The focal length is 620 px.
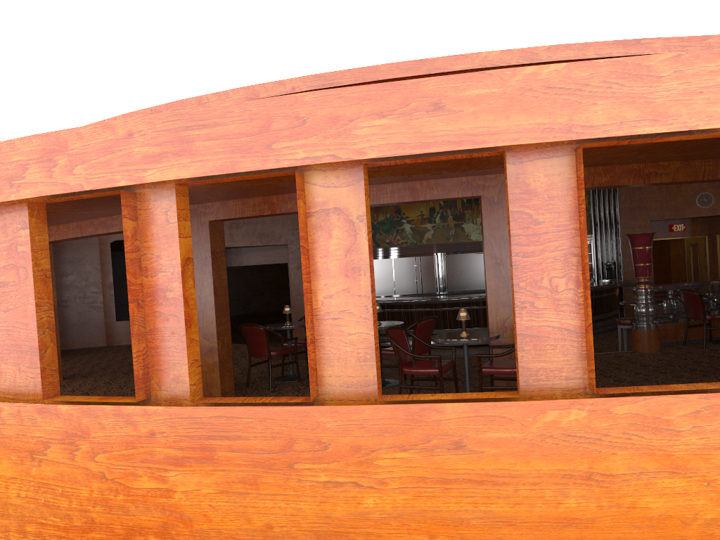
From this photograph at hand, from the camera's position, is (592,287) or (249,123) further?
(592,287)

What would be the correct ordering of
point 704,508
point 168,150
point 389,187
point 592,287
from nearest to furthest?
point 704,508 < point 168,150 < point 389,187 < point 592,287

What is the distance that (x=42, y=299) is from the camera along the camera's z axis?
4.57 metres

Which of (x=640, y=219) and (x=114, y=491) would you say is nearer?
(x=114, y=491)

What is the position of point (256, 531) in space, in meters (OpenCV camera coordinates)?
(-0.66, 1.60, 3.94)

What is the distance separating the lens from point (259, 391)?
7.51m

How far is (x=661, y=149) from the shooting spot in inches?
207

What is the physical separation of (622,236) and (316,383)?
1345 centimetres

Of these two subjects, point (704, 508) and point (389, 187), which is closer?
point (704, 508)

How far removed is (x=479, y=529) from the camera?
3646 millimetres

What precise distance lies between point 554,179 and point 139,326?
289 centimetres

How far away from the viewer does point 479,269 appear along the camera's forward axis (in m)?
15.9

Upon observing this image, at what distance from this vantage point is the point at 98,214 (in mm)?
7516

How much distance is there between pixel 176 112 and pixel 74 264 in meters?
11.0

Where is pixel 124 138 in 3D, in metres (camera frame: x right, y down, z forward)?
(-1.55, -0.92, 4.10)

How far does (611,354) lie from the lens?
8453 mm

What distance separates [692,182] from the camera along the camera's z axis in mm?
6288

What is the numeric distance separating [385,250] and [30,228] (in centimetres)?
1153

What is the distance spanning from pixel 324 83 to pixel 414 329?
2.82 meters

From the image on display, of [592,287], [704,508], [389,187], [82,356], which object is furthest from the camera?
[592,287]

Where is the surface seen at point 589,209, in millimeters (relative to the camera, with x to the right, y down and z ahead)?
(5794, -1736, 15737)

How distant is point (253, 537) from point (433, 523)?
1155 millimetres

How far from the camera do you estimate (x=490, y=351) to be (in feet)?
19.8
